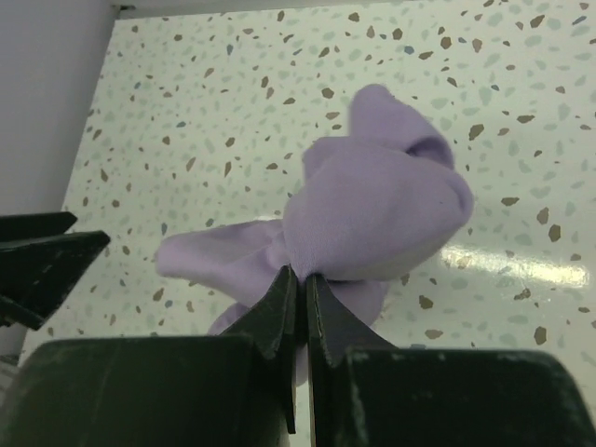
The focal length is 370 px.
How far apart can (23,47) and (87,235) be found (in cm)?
55.9

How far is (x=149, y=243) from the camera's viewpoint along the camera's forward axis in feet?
2.009

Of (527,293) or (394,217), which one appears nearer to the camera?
(394,217)

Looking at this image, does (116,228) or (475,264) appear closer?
(475,264)

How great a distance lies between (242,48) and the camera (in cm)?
61.7

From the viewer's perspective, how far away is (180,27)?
673mm

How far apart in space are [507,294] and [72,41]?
862mm

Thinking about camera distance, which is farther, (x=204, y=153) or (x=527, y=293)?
(x=204, y=153)

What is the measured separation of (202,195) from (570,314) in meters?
0.522

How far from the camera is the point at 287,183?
547mm

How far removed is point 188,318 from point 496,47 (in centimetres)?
58.1

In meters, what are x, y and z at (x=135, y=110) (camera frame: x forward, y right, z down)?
(0.675, -0.316, -0.221)

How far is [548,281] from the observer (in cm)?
41.7

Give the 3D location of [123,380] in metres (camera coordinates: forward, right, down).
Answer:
(0.031, -0.016, 0.013)

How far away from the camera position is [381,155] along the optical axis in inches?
6.61

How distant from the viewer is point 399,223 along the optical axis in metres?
0.165

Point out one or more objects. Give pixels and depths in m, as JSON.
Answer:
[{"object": "t-shirt", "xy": [372, 209], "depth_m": 0.160}]

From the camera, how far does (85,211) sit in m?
0.674
